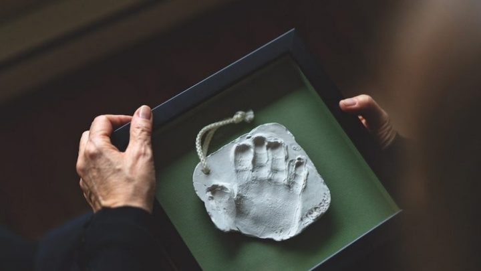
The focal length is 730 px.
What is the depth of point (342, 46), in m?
1.07
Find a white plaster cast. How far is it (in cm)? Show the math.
Location: (262, 185)
Edges: (193, 175), (329, 195)
Size in pixels = sqrt((329 - 193)**2 + (195 - 175)**2) = 137 px
Physical size ~ 14.5 cm
Depth = focal length * physical size / size in pixels = 730 * 14.5 / 137 = 77.3 cm
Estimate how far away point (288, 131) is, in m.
0.79
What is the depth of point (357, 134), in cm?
78.0
